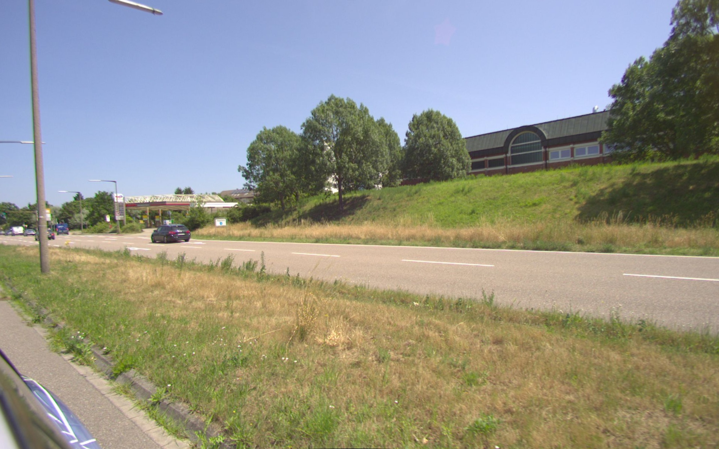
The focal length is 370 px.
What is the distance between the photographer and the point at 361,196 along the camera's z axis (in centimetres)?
3753

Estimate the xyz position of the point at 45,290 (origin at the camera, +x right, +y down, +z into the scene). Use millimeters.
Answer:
(-6784, 1436, 8229)

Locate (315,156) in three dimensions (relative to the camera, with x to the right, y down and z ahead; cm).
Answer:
(-347, -583, 3359)

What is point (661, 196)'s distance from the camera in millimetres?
18664

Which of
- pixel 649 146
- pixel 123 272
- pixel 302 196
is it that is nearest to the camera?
pixel 123 272

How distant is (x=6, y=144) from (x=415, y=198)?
114 feet

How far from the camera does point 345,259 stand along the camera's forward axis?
13593 millimetres

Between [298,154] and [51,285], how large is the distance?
2690 cm

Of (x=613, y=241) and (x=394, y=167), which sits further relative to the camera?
(x=394, y=167)

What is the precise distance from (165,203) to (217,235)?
5321 cm

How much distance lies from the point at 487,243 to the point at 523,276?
6.75m

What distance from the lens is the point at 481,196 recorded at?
86.8 feet

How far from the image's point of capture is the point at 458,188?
94.5 ft

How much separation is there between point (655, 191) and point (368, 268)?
17.6 meters

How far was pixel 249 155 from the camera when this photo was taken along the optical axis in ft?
131

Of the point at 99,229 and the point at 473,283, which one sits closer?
the point at 473,283

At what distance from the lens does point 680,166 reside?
2078 cm

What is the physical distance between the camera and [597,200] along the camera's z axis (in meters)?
20.6

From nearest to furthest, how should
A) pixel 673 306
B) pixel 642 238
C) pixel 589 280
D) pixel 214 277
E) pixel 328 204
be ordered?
pixel 673 306 < pixel 589 280 < pixel 214 277 < pixel 642 238 < pixel 328 204

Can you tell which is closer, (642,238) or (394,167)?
(642,238)

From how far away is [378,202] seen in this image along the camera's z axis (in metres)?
34.5

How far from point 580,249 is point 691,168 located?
13.6m

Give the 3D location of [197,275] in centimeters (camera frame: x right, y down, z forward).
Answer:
(-390, 128, 935)
